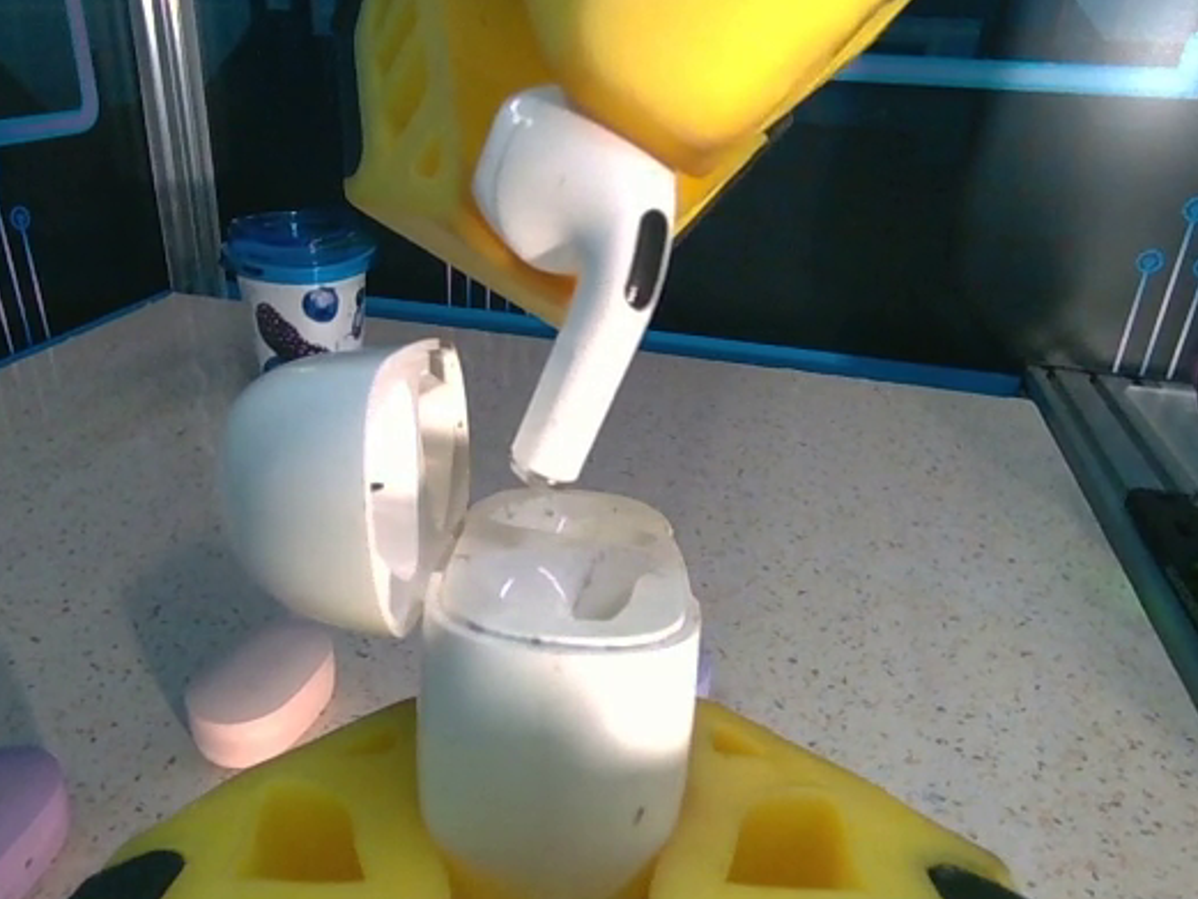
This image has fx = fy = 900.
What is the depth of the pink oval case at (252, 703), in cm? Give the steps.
Real size ~ 5.5 cm
Edge pixels: (197, 743), (331, 647)
Size in pixels = sqrt((331 - 197)**2 + (743 - 647)**2) = 165 px
Depth = focal length * real size / size in pixels = 900 * 5.5 / 165 = 30.0 cm
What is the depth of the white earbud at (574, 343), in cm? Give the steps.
Real size ~ 2.9 cm
Edge pixels: (574, 111), (574, 479)
Size in pixels = 479 - 111 = 368 px
Depth = focal length * real size / size in pixels = 900 * 2.9 / 368 = 7.1 cm
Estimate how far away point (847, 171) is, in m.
0.668
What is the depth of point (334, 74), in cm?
74.8
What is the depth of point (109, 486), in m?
0.479
